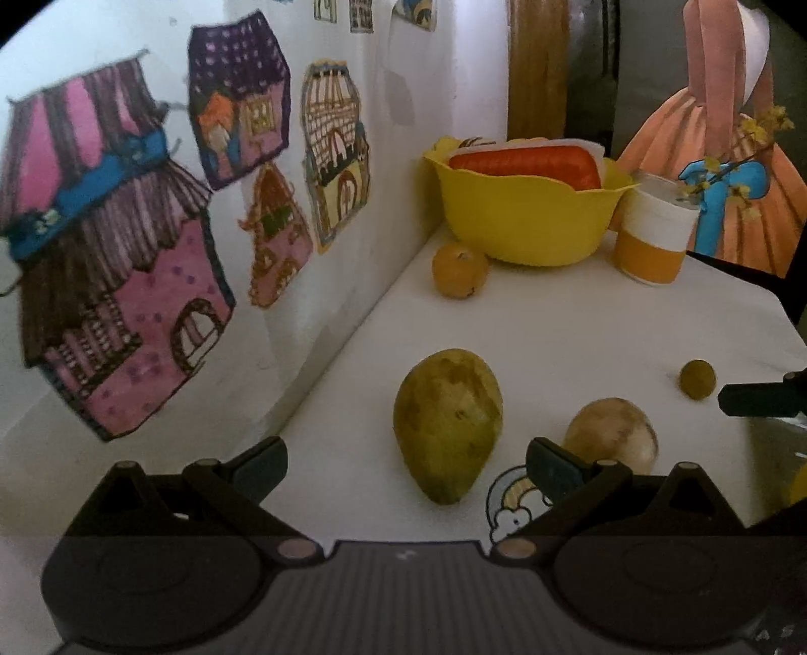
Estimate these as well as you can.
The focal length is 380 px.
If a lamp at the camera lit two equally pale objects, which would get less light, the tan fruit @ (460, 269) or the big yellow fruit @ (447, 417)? the tan fruit
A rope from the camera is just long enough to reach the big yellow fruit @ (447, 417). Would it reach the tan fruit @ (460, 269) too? no
